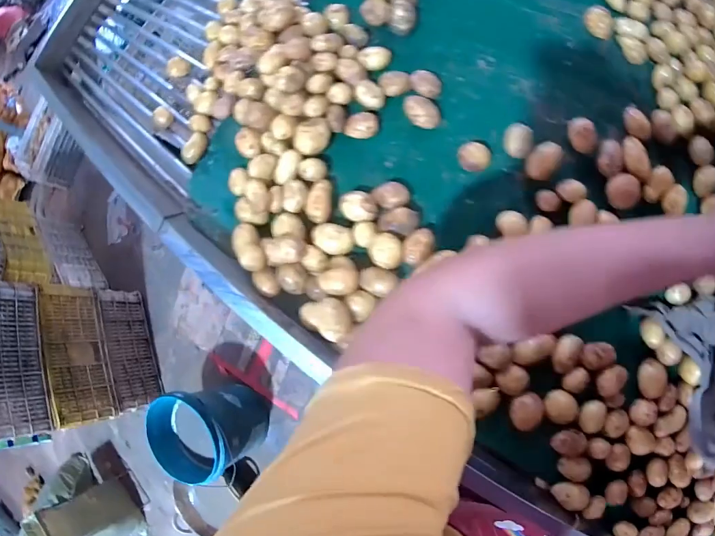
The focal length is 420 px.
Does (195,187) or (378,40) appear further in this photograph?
(195,187)

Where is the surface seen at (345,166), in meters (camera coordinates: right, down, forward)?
(-0.017, -0.137, 0.557)

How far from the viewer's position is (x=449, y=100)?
0.523 m

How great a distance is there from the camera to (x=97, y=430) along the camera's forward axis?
1.814m

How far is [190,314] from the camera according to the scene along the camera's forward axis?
61.90 inches

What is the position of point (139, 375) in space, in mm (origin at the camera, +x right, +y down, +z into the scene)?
(-923, 461, 1555)

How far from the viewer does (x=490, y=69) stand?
1.682ft

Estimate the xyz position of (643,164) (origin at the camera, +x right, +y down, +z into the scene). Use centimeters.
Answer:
(35.8, -12.7, 42.7)

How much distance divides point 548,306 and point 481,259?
0.189 ft

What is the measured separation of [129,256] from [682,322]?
6.781 ft

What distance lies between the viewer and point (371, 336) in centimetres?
27.3

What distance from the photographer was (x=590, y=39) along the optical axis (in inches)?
18.58

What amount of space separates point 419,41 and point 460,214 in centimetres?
26.3

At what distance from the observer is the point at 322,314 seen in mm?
497

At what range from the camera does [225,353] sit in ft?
4.893

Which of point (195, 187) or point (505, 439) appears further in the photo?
point (195, 187)

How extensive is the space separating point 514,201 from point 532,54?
0.221 m

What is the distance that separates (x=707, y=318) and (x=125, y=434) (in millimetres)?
2219

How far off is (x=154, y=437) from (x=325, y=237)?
1.117 meters

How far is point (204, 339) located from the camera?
4.928 ft
